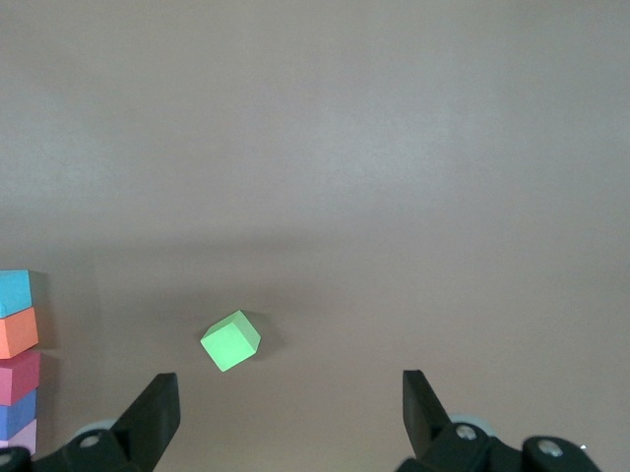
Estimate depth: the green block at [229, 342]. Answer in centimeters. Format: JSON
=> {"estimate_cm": 55.8}
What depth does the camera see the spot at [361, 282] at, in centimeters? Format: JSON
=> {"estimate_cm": 60.9}
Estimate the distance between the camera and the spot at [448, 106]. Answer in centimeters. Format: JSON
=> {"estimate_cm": 57.5}
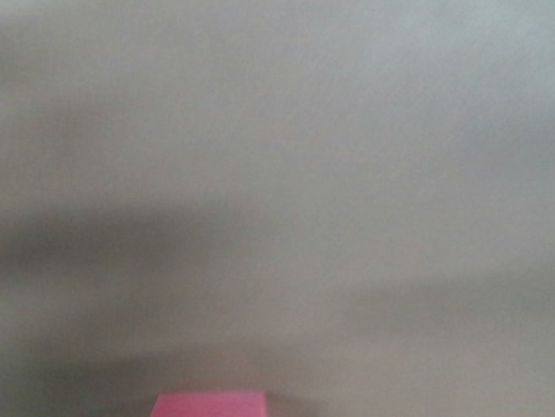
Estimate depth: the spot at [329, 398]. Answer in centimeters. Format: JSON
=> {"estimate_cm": 30.8}
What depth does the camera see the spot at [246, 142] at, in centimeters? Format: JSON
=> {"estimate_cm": 28.6}
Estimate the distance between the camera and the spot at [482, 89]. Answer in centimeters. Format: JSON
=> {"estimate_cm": 28.1}
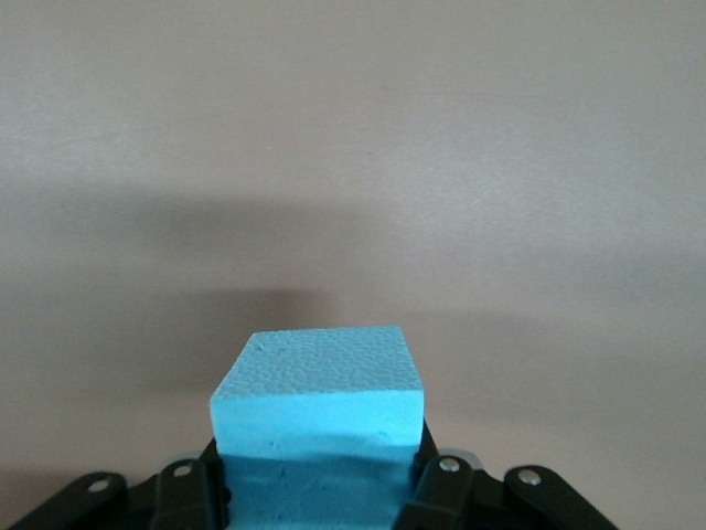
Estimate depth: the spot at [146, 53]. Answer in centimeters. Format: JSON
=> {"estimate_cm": 24.8}
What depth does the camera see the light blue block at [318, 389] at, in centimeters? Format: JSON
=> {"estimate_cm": 11.6}
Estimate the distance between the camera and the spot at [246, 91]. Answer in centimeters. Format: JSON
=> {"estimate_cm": 25.1}
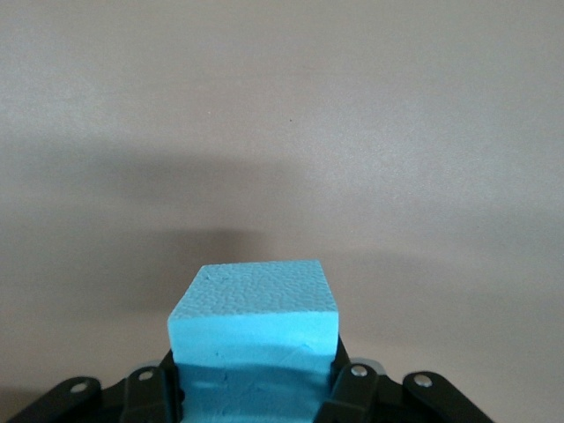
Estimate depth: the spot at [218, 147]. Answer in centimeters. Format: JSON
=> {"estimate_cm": 25.4}
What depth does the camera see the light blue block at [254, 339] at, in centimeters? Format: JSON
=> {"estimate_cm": 11.3}
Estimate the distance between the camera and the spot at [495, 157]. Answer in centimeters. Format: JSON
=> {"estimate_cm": 25.8}
